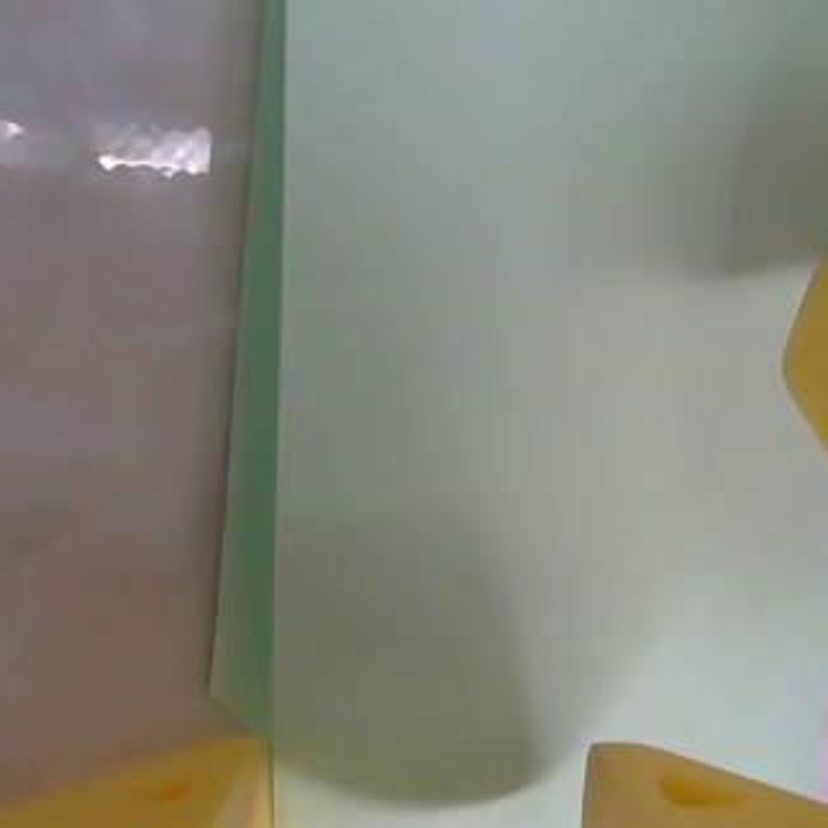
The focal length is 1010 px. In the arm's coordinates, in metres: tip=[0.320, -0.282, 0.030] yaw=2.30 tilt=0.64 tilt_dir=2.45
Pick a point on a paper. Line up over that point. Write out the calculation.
Paper: pixel (619, 44)
Spot straight below the gripper: (347, 709)
Error right in the picture ≈ 0.032 m
Error up in the picture ≈ 0.065 m
Picture right, in the arm's axes = (cos(yaw), sin(yaw)) = (cos(2.30), sin(2.30)) = (-0.666, 0.746)
Picture up, in the arm's axes = (-sin(yaw), cos(yaw)) = (-0.746, -0.666)
Move = error right × picture right + error up × picture up = 0.032 × (-0.666, 0.746) + 0.065 × (-0.746, -0.666) = (-0.070, -0.019) m
New position = tip + move = (0.320, -0.282) + (-0.070, -0.019) = (0.250, -0.301) m
Distance to move = √((-0.070)² + (-0.019)²) = 0.073 m
Lined up before moving (within 0.02 m)? 0.073 ≥ 0.02, so no
